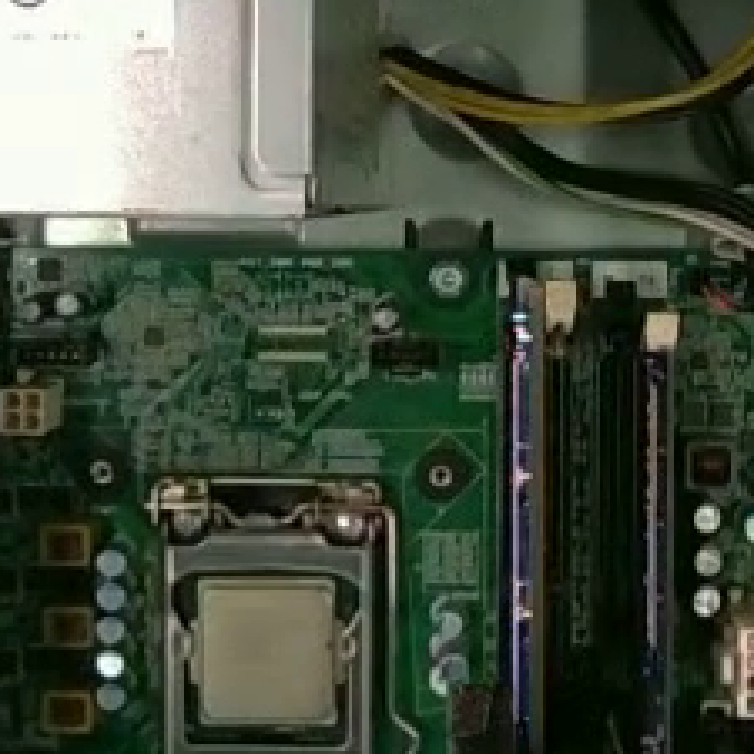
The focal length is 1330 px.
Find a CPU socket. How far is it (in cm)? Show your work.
Pixel: (269, 568)
Edges: (165, 633), (377, 633)
Size in pixels = 377 − 165 = 212 px
Real size ≈ 4.6 cm
Distance from the camera = focal length × real size / size in pixels = 1330 × 4.6 / 212 = 28.9 cm
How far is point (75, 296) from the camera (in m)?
0.287
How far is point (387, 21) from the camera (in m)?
0.298
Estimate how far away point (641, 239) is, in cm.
29.7
